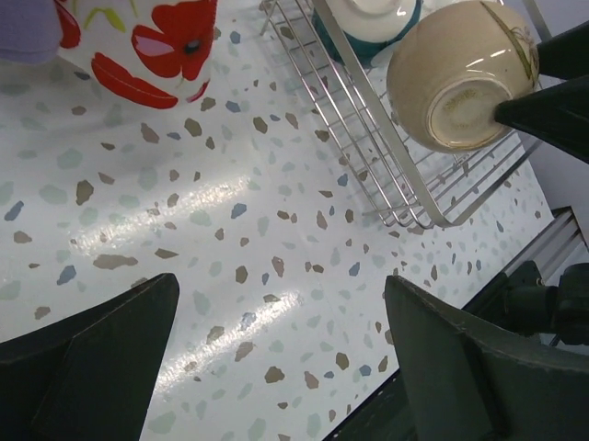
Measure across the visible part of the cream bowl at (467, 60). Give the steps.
Physical size ≈ 8.9 cm
Edge pixels: (404, 37), (504, 101)
Apparent size = √((504 - 404)² + (101 - 37)²) = 119 px
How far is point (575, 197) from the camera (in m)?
0.66
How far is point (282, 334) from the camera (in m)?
0.34
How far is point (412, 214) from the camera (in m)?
0.45
